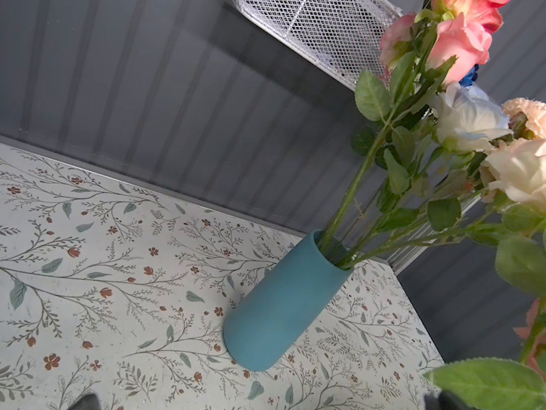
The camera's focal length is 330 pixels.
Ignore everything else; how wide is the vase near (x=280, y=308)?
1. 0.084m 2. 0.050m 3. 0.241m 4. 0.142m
1
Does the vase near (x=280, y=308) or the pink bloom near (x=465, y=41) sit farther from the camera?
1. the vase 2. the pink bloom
1
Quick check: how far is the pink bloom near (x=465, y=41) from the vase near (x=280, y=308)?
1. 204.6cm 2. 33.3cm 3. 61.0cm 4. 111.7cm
2
